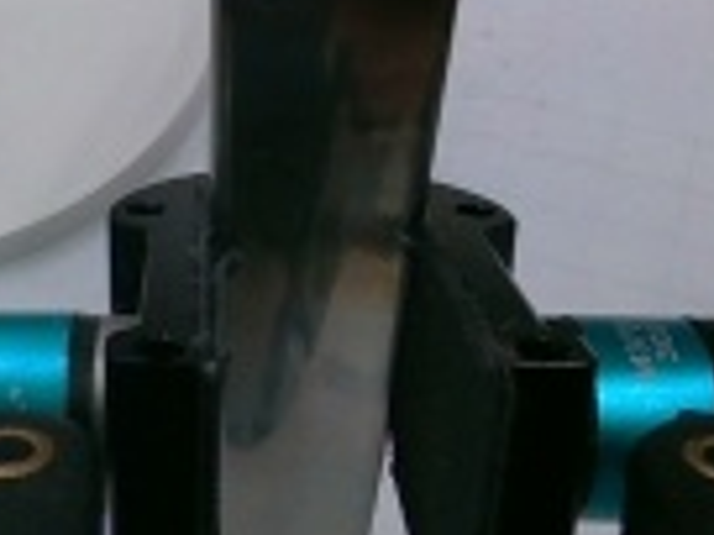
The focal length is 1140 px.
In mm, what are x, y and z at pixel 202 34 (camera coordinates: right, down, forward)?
(-52, -78, 373)

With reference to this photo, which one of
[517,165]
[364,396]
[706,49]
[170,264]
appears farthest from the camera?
[706,49]

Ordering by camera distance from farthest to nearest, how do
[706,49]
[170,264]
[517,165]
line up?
[706,49], [517,165], [170,264]

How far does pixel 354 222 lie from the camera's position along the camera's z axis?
103 mm

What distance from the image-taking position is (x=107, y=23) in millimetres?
373

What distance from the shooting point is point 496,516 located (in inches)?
3.39

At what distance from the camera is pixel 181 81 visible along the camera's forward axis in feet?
1.19

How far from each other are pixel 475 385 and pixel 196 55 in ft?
0.98

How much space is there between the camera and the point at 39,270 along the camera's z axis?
332 mm

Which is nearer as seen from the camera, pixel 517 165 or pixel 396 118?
pixel 396 118

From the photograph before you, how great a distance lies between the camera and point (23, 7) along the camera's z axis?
0.38 meters

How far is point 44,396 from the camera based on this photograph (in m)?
0.08

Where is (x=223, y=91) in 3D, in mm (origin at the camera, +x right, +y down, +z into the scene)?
(-12, -15, 97)

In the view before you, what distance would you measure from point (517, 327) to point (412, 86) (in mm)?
22

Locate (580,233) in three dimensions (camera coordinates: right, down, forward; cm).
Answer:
(6.5, -1.1, 35.4)

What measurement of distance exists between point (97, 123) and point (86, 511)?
0.30 meters

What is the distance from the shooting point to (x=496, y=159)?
14.44 inches

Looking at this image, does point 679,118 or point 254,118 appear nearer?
point 254,118

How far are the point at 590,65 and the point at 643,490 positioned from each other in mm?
331

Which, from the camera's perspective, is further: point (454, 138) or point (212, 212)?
point (454, 138)

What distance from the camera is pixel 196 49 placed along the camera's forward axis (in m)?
0.37

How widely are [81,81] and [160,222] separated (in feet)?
0.86

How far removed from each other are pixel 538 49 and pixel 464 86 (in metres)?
0.03
